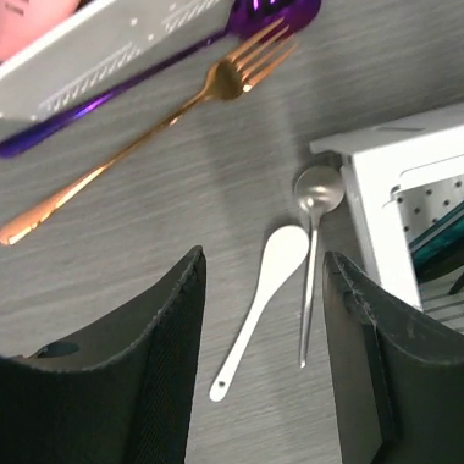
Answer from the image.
### Would you say the metal fork is less than 0.3 metres from the gripper's fingertips? Return a boolean.
True

### How far must the jaws travel forward to reach the level of the white spoon near (285, 252)? A rough figure will do.
Roughly 0.08 metres.

### How big is the gap between the gripper tips and the metal spoon near (320, 191)? A rough figure will do.
Roughly 0.14 metres.

